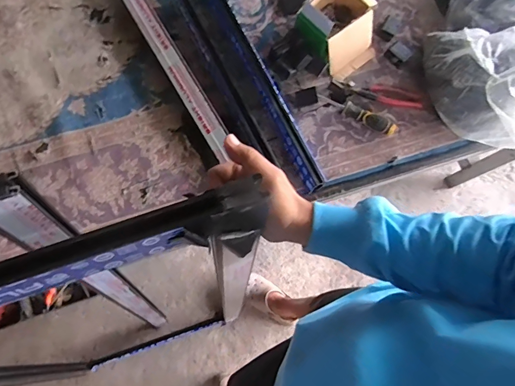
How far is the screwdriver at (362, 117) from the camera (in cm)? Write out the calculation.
Opposite edges: (317, 98), (397, 130)
Real size parallel to the image plane ≈ 17.6 cm
Apparent size = sqrt((397 - 317)^2 + (130 - 98)^2) = 86 px
Focal length ≈ 370 px
Distance from the camera = focal length * real size / apparent size = 370 * 17.6 / 86 = 75.7 cm
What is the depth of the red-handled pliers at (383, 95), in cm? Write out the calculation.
Opposite edges: (344, 85), (423, 103)
Real size parallel to the image plane ≈ 16.8 cm
Apparent size = sqrt((423 - 344)^2 + (103 - 85)^2) = 81 px
Distance from the camera = focal length * real size / apparent size = 370 * 16.8 / 81 = 76.7 cm
